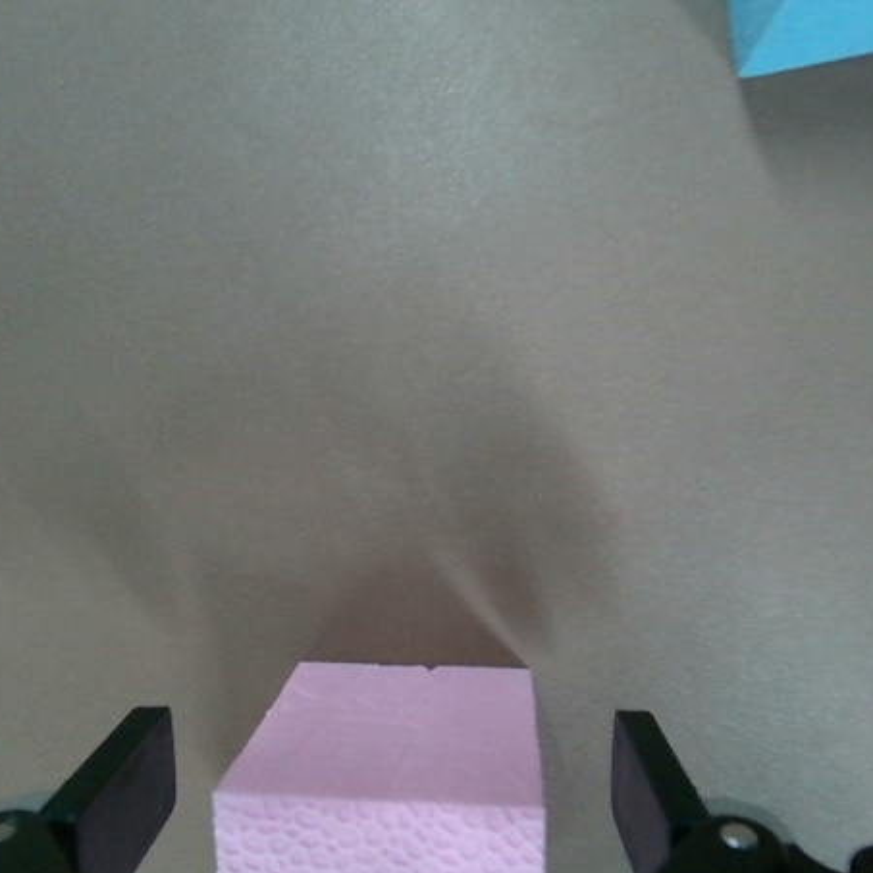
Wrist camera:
How far across, left or right, is the light blue block located at column 777, row 33 from the jaws? Give it in cm. Say it as you would aloud.
eight centimetres right
How far is the fingertip position from the pink block located at column 380, row 800? Give it in cm. Say it as you would aloud.
three centimetres
quick one: wrist camera frame, up or down for the fingers to point at the light blue block located at column 777, row 33
up
